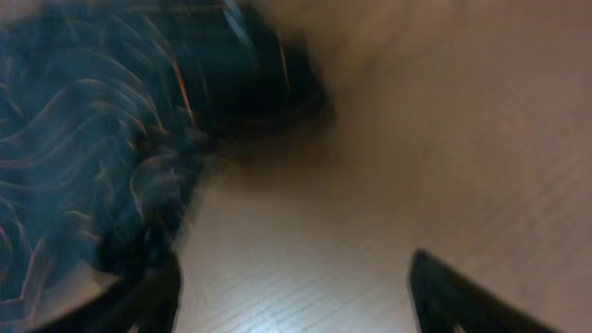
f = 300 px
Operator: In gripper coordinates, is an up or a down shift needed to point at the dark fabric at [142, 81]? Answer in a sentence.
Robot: Move the gripper up.
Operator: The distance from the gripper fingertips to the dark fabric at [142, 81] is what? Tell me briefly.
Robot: About 169 millimetres.
